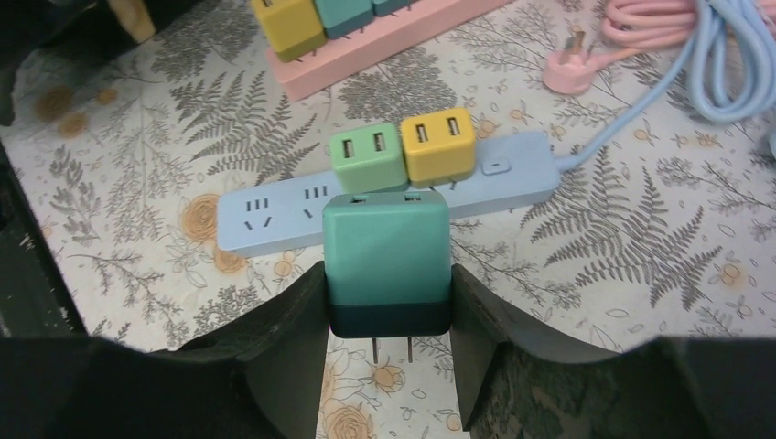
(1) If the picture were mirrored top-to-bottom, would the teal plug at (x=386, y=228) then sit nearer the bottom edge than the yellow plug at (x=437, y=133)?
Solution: no
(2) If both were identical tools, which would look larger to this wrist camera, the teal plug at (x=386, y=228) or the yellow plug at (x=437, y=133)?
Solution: the teal plug
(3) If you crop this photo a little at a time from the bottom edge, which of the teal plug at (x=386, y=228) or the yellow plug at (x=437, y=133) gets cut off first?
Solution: the teal plug
